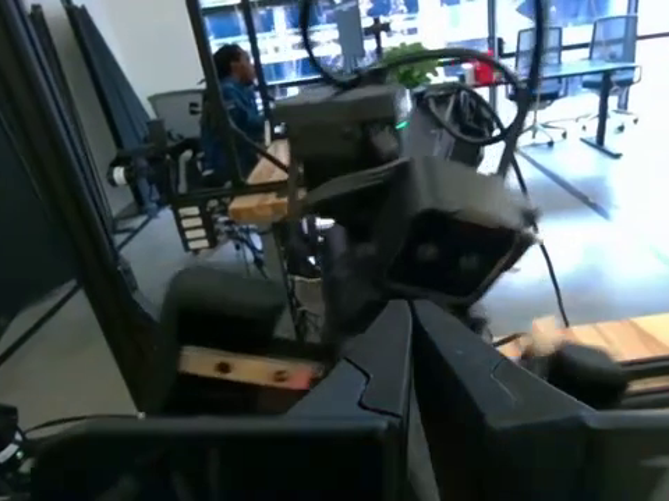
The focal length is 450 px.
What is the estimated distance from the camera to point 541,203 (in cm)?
334.8

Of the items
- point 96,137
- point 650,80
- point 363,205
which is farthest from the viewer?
point 650,80

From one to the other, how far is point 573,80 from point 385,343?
5.219 m

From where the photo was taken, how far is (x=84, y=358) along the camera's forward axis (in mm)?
2469

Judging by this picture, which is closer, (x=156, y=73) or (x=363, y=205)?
(x=363, y=205)

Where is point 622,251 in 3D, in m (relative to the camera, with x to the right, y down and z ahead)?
(1.720, 0.005, 2.553)

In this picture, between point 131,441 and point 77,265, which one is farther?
point 77,265

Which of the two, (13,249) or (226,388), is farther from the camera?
(13,249)

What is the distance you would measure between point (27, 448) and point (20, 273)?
9.151 feet

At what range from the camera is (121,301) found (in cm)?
48.9

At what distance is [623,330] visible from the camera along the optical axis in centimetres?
68.1

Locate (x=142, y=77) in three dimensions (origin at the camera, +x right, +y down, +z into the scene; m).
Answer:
(-1.545, -1.409, 3.798)

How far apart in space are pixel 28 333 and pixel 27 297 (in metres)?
0.368

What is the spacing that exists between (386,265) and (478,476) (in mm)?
120

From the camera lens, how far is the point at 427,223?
6.37 inches

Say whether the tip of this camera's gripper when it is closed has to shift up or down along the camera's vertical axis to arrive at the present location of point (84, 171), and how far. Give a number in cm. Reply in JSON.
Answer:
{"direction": "up", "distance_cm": 9.2}

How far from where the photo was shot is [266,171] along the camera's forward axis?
6.089ft

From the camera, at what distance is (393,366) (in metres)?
0.071

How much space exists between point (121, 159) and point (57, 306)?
2.016 meters

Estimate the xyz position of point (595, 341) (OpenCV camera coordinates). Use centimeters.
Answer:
(40.5, 14.2, 66.8)

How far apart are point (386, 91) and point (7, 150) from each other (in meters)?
3.337

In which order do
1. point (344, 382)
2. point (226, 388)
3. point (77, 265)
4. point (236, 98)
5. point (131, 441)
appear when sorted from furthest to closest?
point (236, 98) > point (77, 265) > point (226, 388) > point (344, 382) > point (131, 441)

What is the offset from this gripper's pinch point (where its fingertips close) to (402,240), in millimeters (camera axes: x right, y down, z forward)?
(5, -22, 62)

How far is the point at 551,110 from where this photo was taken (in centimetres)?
466.9

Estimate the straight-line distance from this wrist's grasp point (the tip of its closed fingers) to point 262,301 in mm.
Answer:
67

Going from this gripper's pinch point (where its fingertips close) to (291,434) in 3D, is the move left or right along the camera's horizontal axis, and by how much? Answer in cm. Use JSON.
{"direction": "left", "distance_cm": 2.3}

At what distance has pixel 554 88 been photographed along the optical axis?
447.3 centimetres
